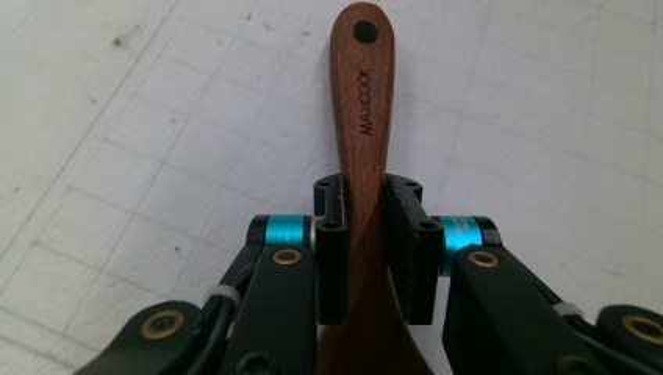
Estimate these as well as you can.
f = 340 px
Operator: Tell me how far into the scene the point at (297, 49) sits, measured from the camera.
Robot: 138 mm
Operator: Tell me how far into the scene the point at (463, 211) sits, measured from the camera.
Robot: 119 mm
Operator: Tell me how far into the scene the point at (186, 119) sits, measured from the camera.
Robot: 126 mm
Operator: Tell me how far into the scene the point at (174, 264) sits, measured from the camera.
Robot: 109 mm
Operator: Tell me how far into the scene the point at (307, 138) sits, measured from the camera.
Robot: 125 mm
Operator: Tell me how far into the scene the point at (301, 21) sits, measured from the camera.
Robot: 143 mm
